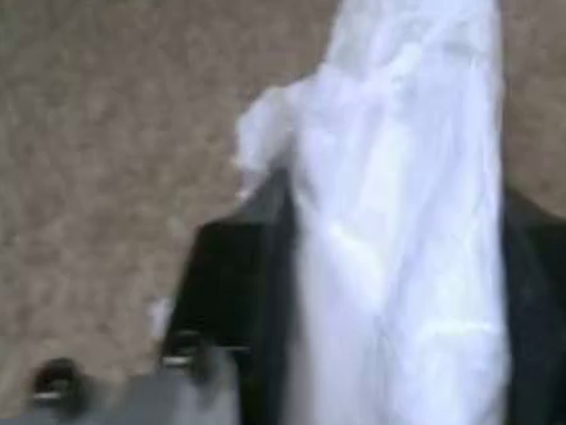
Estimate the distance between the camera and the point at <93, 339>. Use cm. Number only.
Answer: 13.0
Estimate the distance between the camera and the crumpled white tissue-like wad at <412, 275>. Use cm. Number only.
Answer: 10.7
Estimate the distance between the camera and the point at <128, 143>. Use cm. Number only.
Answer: 14.4
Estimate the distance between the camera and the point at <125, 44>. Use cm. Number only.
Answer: 15.4
